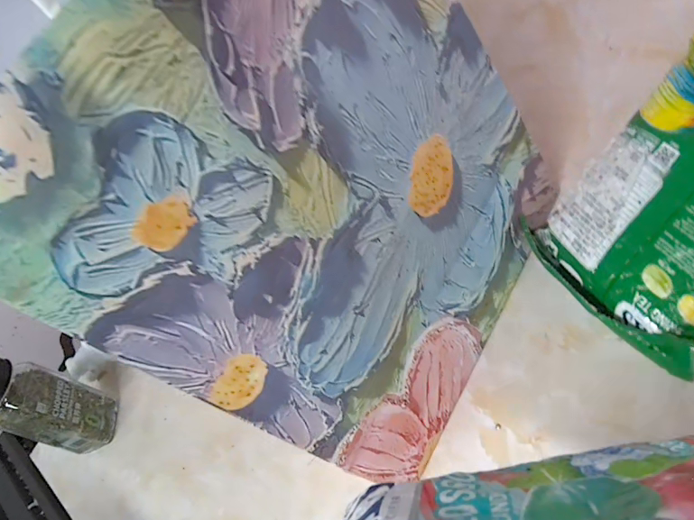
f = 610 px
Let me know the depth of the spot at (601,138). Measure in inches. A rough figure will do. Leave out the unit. 15
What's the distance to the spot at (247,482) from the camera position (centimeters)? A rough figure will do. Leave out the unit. 43
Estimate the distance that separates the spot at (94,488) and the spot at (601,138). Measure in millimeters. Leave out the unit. 479
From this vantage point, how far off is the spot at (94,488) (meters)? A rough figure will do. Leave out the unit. 0.53
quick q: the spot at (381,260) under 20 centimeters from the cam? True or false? False
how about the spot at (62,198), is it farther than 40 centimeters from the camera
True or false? False
